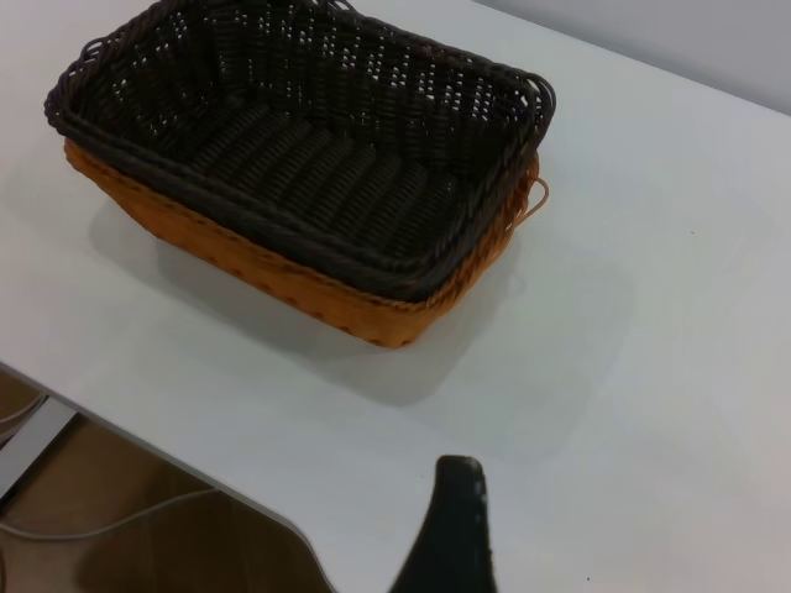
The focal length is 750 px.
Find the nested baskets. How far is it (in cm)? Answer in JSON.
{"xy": [308, 162], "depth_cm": 61.8}
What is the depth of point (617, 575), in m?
0.470
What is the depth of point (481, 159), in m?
0.576
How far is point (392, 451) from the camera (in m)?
0.510
